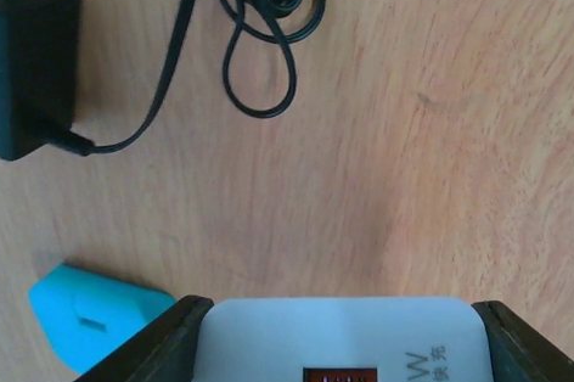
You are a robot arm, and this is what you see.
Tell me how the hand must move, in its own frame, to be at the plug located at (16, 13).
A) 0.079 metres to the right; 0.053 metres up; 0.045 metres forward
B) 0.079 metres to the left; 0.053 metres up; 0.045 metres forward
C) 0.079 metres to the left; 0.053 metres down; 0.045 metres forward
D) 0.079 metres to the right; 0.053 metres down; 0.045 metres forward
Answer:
B
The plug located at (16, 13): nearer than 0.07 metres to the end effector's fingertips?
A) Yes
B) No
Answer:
B
